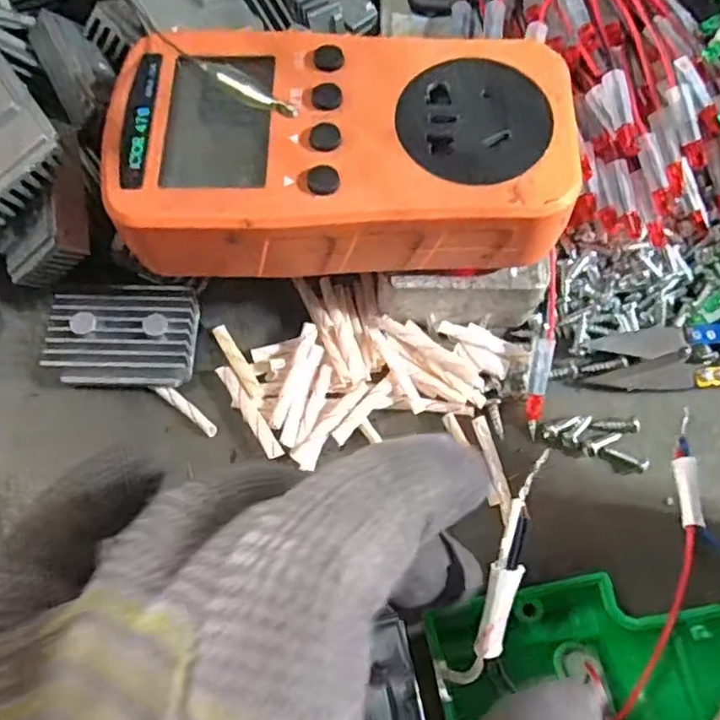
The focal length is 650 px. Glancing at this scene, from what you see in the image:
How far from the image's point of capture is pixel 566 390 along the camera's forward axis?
8.74 inches

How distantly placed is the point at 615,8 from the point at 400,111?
9.8 centimetres

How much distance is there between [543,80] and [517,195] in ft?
0.13

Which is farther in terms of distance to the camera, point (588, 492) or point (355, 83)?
point (588, 492)

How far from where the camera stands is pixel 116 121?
0.18 m

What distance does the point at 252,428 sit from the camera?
0.21m

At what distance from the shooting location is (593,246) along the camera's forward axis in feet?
0.73

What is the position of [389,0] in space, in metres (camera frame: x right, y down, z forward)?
(0.011, -0.132, 0.239)

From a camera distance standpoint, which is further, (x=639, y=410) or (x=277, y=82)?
(x=639, y=410)

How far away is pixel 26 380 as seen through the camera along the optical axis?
220 millimetres

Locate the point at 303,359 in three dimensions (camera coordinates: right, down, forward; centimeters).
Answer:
(-1.9, 0.0, 21.5)

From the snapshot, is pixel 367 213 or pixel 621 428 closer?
pixel 367 213

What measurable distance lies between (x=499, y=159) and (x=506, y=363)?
0.233ft

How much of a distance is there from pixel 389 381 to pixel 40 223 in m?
0.12

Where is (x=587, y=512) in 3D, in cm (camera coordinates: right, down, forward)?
(7.2, 4.8, 20.6)

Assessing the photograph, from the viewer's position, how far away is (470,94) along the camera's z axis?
180 mm

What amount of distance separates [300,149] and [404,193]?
31 millimetres

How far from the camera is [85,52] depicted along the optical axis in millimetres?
213

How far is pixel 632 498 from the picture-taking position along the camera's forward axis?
0.20 meters

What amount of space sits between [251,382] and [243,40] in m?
0.10

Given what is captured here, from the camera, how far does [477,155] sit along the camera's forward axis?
0.17 metres
